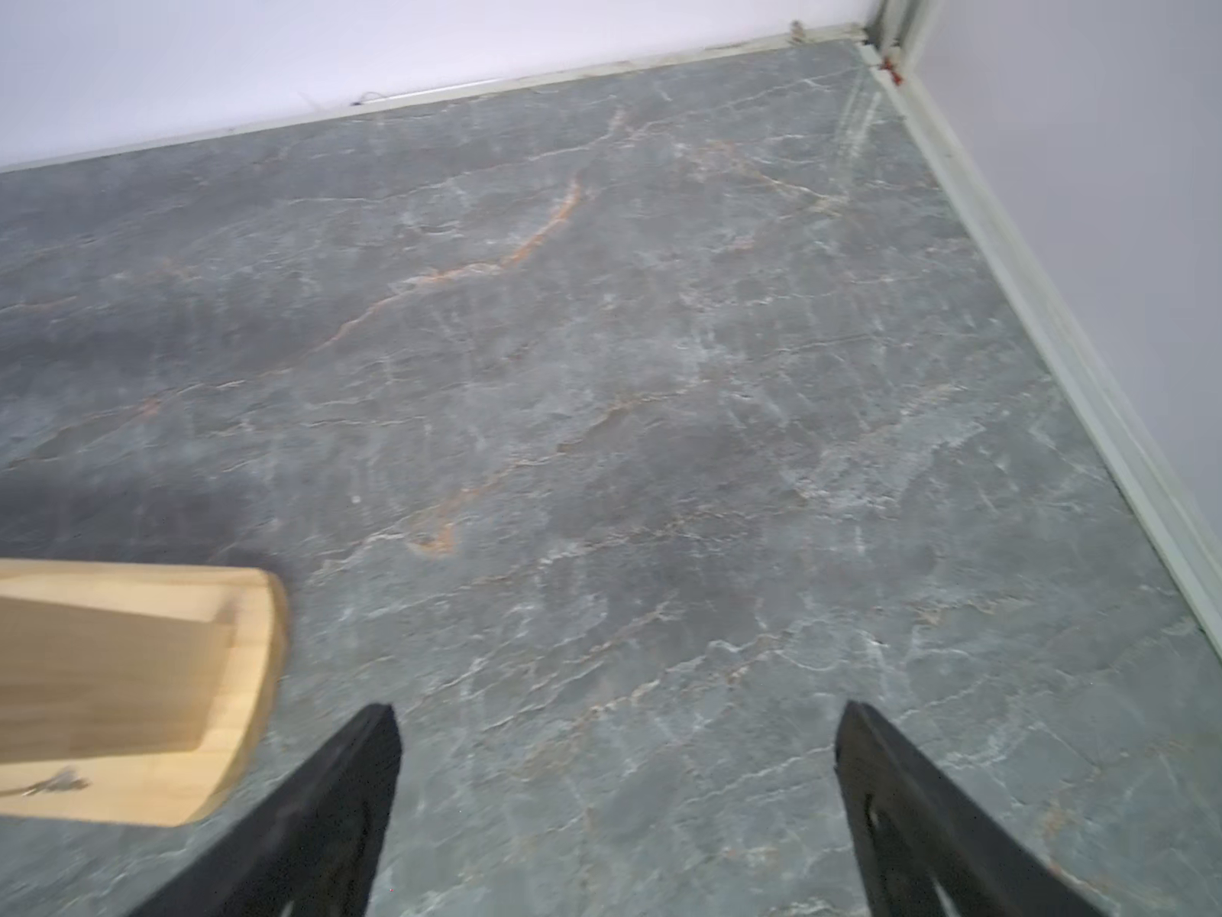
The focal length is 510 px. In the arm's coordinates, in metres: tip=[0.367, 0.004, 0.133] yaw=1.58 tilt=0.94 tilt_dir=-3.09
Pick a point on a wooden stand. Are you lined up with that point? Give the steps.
Wooden stand: at (75, 689)
Spot straight below the gripper: (631, 734)
Error right in the image ≈ -0.162 m
Error up in the image ≈ 0.009 m
Image right, in the arm's axes = (cos(yaw), sin(yaw)) = (cos(1.58), sin(1.58)) = (-0.009, 1.000)
Image up, in the arm's axes = (-sin(yaw), cos(yaw)) = (-1.000, -0.009)
Move = error right · image right + error up · image up = -0.162 · (-0.009, 1.000) + 0.009 · (-1.000, -0.009) = (-0.008, -0.162) m
Target = tip + move = (0.367, 0.004) + (-0.008, -0.162) = (0.359, -0.158) m
Length of the move = √((-0.008)² + (-0.162)²) = 0.162 m
Lined up (within 0.02 m)? 0.162 ≥ 0.02, so no
